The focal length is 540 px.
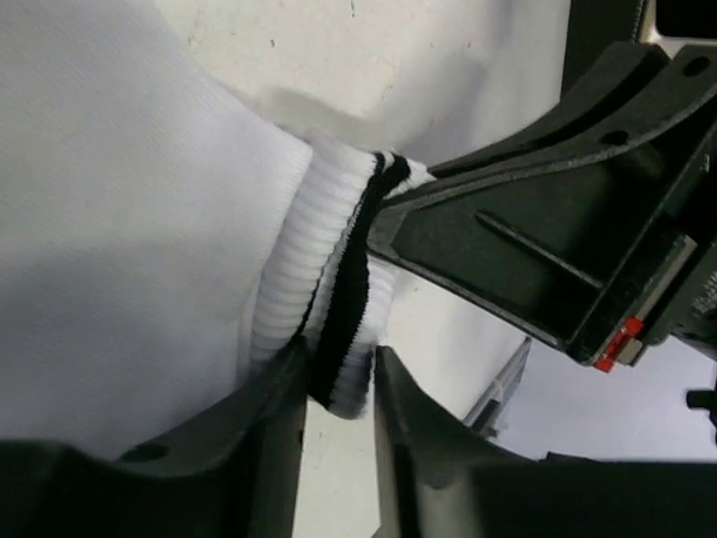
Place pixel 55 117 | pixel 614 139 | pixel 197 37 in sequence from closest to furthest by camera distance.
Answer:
pixel 55 117
pixel 197 37
pixel 614 139

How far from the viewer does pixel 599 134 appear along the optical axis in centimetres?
15.7

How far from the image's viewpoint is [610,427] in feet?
2.399

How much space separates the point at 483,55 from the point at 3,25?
21.5cm

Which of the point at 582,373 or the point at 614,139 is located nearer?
the point at 614,139

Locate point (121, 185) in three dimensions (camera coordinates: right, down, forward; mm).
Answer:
(-43, -15, 99)

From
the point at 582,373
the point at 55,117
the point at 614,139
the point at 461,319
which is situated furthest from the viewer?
the point at 582,373

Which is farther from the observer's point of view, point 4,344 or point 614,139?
point 614,139

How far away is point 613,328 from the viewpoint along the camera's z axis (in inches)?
6.36

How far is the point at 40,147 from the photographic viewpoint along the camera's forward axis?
84 mm

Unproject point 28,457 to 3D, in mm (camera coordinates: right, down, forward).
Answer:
(-21, 12, 34)

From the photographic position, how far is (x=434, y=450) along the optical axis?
0.076 metres

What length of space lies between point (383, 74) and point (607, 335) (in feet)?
0.350

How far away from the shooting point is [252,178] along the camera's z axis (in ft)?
0.419

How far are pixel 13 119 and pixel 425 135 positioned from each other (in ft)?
0.531

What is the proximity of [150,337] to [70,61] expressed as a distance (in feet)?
0.186

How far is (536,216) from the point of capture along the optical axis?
16.0 cm

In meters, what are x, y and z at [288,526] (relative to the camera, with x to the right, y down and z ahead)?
(-0.016, 0.060, 0.124)

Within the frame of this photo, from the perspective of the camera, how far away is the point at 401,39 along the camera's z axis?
0.581ft

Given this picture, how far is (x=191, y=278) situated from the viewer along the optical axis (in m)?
0.122

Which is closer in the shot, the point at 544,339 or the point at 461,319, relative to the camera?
the point at 544,339

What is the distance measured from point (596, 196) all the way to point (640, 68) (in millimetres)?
48

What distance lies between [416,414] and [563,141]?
0.118m
